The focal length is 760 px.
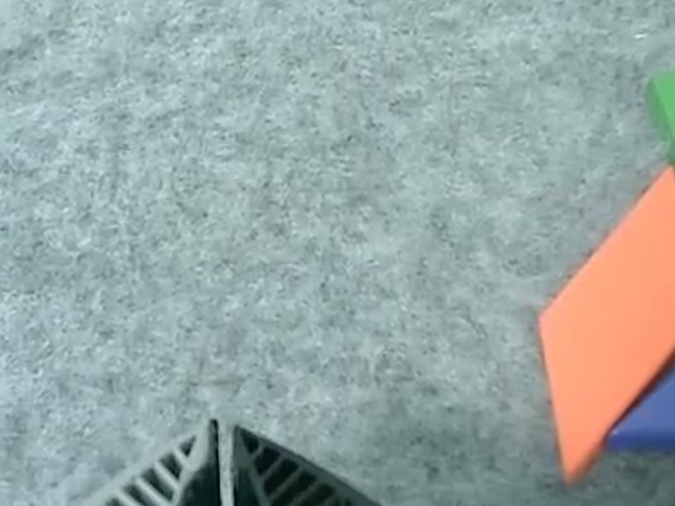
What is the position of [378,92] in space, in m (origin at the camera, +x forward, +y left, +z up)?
(0.219, -0.011, 0.045)

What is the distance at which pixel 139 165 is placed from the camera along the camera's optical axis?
0.221 m

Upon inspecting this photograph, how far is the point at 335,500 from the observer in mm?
105

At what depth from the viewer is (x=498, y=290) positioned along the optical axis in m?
0.187

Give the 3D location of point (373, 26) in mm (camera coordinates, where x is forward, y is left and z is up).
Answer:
(230, -10, 66)

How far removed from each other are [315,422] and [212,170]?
79mm

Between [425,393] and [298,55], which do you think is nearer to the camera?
[425,393]

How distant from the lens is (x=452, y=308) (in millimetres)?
187

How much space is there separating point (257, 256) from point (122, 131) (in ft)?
0.204

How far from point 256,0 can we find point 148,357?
0.117 metres

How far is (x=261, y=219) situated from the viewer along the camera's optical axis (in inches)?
8.09

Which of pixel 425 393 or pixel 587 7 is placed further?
pixel 587 7

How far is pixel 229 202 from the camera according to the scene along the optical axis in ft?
0.689

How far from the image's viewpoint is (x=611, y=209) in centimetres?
19.2

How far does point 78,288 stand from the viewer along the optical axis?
205mm

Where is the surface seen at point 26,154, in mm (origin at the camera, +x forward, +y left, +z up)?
(229, 94, 30)

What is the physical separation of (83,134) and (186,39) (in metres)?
0.043

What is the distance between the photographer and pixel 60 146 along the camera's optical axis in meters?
0.229

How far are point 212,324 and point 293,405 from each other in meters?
0.031

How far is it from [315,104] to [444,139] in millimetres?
38
